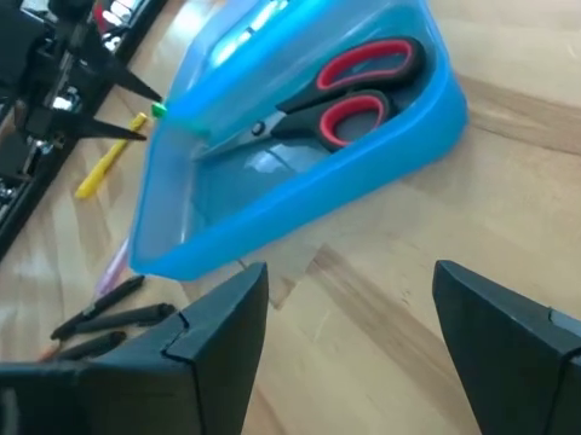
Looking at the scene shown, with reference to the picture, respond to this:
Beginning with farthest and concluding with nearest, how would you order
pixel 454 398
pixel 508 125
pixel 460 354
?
pixel 508 125, pixel 454 398, pixel 460 354

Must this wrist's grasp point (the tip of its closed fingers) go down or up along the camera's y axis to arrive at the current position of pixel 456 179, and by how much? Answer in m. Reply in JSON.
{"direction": "up", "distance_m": 0.034}

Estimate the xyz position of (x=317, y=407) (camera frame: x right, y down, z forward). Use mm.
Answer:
(12, 80, 165)

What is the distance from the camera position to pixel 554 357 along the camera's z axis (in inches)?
2.26

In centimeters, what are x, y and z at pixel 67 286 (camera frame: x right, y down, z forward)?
(-22.7, 7.1, 42.1)

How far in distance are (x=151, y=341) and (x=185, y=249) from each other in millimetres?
147

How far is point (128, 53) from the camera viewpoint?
622 millimetres

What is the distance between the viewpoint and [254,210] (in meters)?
0.183

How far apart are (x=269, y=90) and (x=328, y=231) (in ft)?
0.433

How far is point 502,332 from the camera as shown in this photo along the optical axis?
0.071 metres

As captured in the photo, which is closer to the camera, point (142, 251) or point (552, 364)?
point (552, 364)

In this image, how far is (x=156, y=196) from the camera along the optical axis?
0.284m

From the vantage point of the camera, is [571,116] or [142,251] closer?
[571,116]

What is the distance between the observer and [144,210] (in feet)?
0.891

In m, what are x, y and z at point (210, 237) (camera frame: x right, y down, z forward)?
(-0.039, 0.010, 0.200)

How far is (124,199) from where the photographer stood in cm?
40.7

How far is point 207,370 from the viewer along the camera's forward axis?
0.065 m

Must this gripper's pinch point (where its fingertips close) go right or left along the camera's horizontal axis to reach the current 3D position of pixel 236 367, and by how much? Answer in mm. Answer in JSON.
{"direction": "left", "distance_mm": 30}

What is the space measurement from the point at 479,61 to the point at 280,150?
12.3cm

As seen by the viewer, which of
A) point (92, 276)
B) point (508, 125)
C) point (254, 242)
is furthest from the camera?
point (92, 276)

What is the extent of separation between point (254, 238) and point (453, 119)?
0.360ft

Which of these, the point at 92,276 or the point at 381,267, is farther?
the point at 92,276

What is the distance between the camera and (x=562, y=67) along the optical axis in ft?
0.482

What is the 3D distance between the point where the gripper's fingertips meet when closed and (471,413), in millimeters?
62

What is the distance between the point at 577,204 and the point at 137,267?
221 mm

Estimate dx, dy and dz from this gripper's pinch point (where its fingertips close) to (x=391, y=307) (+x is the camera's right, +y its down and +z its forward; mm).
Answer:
(22, 19, 51)

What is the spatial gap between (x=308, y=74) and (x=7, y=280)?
562 millimetres
